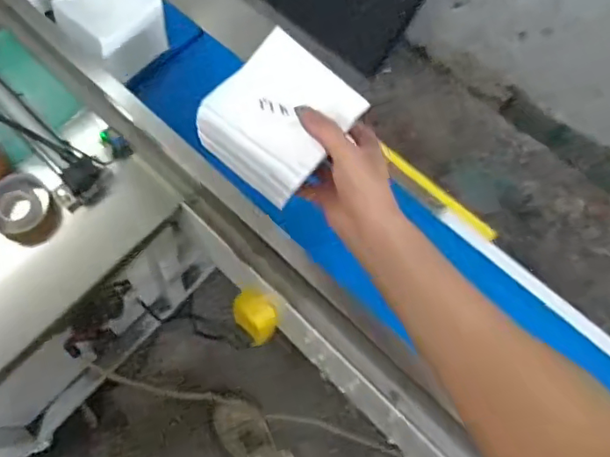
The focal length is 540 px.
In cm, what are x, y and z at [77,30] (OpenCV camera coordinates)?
(-30.9, -26.9, 66.7)

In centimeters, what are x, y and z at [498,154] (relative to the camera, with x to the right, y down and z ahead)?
(53.1, -22.6, 166.1)

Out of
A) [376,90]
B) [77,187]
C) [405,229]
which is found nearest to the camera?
[405,229]

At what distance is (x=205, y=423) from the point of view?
134.0 centimetres

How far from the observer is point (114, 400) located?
1.32 m

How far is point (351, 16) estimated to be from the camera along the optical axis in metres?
1.69

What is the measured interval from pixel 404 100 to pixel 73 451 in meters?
1.34

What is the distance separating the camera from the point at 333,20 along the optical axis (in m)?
1.72

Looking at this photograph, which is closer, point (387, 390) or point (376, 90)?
point (387, 390)

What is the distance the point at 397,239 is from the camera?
18.93 inches

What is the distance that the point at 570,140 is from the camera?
168.0cm

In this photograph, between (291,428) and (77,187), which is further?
(291,428)

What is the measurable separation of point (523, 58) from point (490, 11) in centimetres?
15.8

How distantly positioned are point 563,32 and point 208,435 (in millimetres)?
1317

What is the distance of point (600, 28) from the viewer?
1.40 metres

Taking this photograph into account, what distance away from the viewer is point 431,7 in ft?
5.22

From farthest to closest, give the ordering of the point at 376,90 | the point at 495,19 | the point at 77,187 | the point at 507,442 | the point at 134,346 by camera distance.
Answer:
the point at 376,90, the point at 495,19, the point at 134,346, the point at 77,187, the point at 507,442

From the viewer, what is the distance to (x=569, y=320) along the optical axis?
78.9 cm

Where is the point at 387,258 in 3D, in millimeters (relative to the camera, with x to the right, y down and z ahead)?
(63, 20, 476)

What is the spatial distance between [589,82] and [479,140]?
309 mm

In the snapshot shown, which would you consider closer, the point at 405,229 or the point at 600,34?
the point at 405,229

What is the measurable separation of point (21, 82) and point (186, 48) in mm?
250

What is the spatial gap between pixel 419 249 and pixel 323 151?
0.12m
